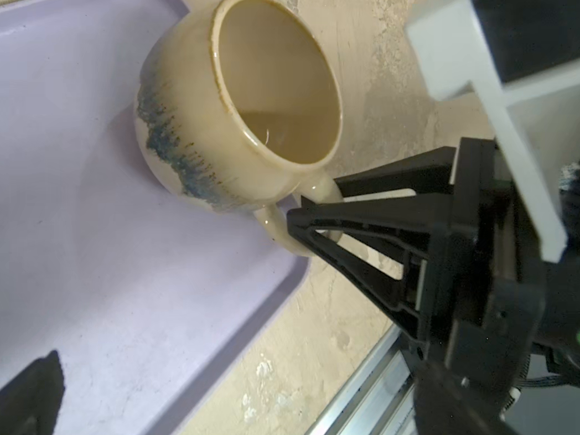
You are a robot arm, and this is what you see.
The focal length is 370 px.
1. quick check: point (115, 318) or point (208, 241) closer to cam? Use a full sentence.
Between point (115, 318) and point (208, 241), the one that comes first in depth is point (115, 318).
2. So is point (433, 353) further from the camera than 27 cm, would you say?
No.
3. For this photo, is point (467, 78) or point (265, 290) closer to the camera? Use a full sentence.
When point (467, 78) and point (265, 290) are compared by distance to the camera, the closer is point (467, 78).
